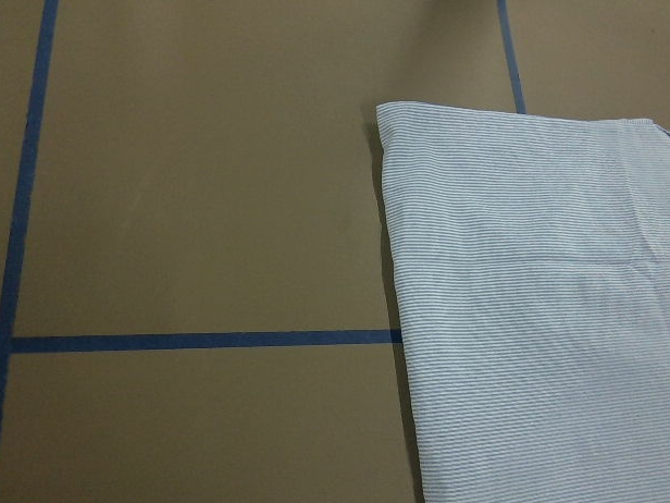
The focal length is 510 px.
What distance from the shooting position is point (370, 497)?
0.328 meters

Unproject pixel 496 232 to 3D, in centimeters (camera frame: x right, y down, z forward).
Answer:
(12.9, -1.5, 40.5)

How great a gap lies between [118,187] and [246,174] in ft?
0.293

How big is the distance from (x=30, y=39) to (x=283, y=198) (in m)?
0.218

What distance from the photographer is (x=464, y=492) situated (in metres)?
0.335

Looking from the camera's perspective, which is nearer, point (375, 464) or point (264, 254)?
point (375, 464)

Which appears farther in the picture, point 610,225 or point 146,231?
point 610,225

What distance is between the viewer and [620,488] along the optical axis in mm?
361

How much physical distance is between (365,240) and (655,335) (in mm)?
250

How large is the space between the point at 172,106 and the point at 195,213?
0.088 m

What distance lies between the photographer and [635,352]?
15.73 inches

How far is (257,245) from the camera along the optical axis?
36.3 centimetres

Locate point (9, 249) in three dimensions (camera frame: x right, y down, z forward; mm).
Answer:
(-209, -1, 324)

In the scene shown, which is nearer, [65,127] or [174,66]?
[65,127]

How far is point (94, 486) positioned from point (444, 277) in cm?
26.8

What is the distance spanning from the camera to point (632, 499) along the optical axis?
1.183 feet

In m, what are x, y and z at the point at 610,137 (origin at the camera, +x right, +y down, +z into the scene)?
(0.256, -0.105, 0.468)

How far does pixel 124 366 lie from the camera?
319 mm

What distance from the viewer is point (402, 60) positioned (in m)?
0.444

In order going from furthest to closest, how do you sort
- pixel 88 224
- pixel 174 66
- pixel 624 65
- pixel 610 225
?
pixel 624 65 > pixel 610 225 > pixel 174 66 > pixel 88 224

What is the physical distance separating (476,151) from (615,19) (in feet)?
0.833

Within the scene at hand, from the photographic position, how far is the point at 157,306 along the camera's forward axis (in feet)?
1.097

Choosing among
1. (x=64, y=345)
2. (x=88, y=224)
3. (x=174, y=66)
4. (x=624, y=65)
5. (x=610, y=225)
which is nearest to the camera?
(x=64, y=345)
